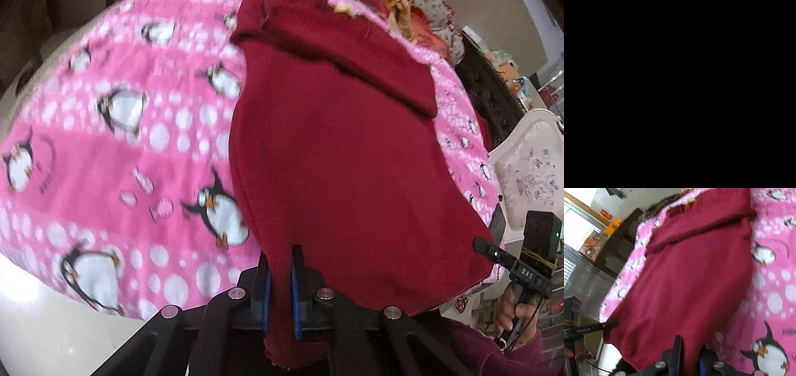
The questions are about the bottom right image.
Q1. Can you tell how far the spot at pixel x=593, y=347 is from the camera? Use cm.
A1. The spot at pixel x=593, y=347 sits about 186.0 cm away.

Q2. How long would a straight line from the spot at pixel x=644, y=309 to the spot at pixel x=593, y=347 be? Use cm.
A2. My estimate is 254.6 cm.

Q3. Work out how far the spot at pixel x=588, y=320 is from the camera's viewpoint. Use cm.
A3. Close to 187.8 cm.

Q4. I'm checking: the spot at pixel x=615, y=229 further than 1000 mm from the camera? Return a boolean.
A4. true

